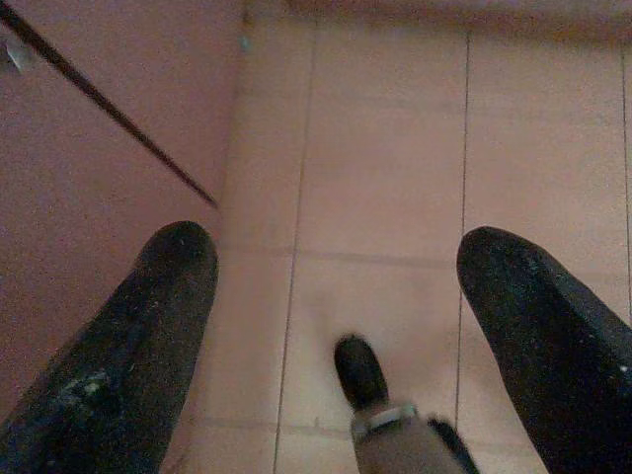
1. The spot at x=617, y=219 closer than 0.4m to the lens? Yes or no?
No.
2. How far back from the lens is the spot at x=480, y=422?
0.640m.
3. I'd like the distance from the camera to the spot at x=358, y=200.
0.707m.
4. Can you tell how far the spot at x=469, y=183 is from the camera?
0.709m.
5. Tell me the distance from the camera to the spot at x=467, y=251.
0.100m.
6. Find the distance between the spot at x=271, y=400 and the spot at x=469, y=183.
0.503m.
